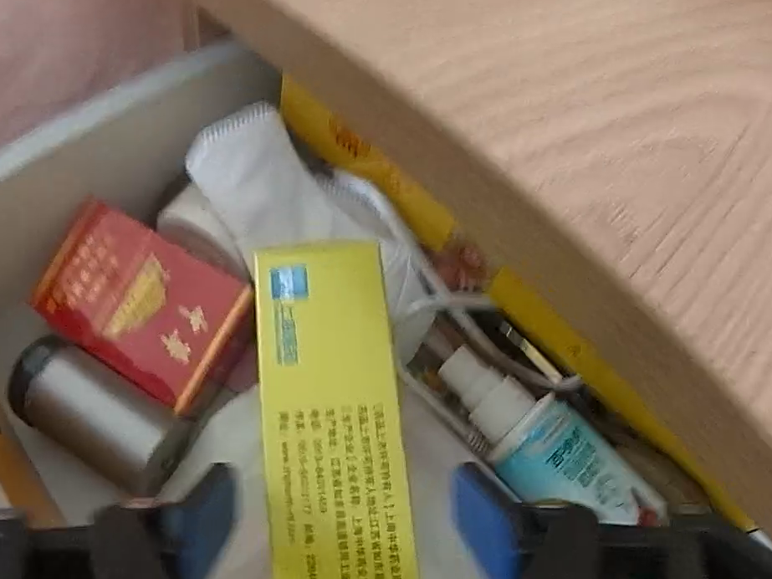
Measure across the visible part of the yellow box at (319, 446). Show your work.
True size ≈ 3.5 cm
Edge pixels: (262, 451), (402, 439)
Apparent size = √((402 − 262)² + (451 − 439)²) = 141 px
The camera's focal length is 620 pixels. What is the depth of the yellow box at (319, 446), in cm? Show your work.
Distance = focal length × true size ÷ apparent size = 620 × 3.5 ÷ 141 = 15.4 cm
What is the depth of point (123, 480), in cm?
21.2
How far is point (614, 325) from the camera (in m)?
0.131
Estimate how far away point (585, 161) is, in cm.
13.9
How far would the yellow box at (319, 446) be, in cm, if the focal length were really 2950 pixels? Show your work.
Distance = focal length × true size ÷ apparent size = 2950 × 3.5 ÷ 141 = 73.2 cm
